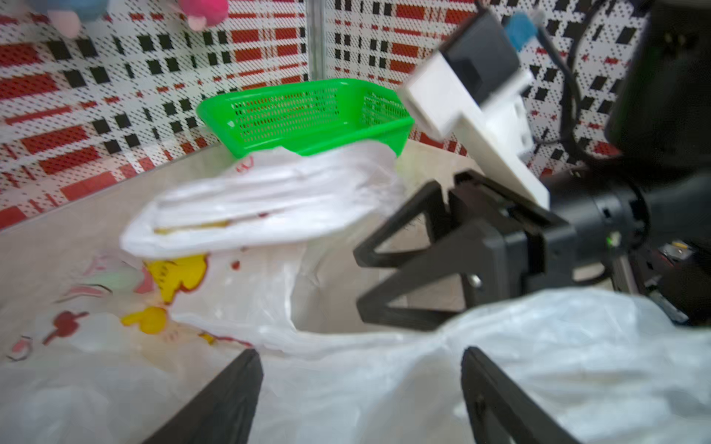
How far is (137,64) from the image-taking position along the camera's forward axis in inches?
16.50

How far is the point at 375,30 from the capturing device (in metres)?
0.61

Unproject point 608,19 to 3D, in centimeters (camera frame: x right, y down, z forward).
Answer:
(41.4, -31.2, 41.3)

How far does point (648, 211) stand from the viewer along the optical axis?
0.12m

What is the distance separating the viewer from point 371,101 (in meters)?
0.59

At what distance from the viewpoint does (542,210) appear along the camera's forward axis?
0.12 m

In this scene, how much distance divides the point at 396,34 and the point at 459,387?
67.5 centimetres

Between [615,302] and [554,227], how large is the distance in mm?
57

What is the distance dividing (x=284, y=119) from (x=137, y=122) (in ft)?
0.85

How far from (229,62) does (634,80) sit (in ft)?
2.11

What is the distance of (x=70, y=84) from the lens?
0.36 metres

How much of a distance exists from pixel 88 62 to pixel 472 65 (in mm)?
545

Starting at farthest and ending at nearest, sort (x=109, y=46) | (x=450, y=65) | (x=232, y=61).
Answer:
(x=232, y=61)
(x=109, y=46)
(x=450, y=65)

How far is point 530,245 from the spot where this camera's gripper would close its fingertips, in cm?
9.1

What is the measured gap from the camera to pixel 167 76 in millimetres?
460

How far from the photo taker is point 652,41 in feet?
0.39

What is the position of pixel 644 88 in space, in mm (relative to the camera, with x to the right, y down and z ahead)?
(142, -61, 123)

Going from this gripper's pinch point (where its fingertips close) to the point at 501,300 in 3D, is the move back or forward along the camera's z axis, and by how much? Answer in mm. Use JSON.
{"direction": "forward", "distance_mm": 25}

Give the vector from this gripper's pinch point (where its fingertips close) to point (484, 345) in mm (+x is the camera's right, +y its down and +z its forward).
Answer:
(61, 7, 26)

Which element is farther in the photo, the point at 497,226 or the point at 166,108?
the point at 166,108

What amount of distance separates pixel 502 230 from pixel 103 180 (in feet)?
1.99

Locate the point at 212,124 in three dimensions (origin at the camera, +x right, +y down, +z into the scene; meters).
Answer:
(-0.216, -0.131, 0.369)

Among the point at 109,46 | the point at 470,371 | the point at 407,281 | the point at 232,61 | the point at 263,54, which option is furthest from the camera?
the point at 263,54

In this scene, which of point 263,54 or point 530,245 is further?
point 263,54

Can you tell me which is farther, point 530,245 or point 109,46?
point 109,46

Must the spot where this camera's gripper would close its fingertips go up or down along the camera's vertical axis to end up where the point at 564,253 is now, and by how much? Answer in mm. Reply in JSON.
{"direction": "up", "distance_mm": 36}

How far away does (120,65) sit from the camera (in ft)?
1.32
